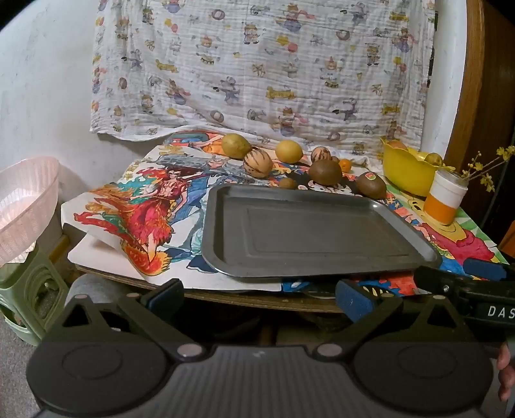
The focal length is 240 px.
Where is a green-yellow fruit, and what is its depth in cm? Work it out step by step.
Location: (236, 145)
Edge pixels: (226, 156), (243, 136)
Span in the image = sqrt((243 - 226)^2 + (156 - 136)^2) = 26 px
True span ≈ 5.5 cm
Depth = focal length * true span / span in the image = 240 * 5.5 / 26 = 50.8 cm
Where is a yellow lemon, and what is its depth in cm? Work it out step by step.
Location: (289, 151)
Edge pixels: (275, 152), (303, 152)
Span in the image = 303 - 275 = 28 px
True span ≈ 6.3 cm
Depth = focal length * true span / span in the image = 240 * 6.3 / 28 = 54.0 cm
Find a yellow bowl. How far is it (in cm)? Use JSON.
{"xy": [407, 170], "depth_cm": 46.8}
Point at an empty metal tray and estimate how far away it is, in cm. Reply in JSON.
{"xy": [309, 231], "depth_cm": 30.1}
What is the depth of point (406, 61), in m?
0.450
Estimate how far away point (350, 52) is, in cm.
45.7
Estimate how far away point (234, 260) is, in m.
0.229
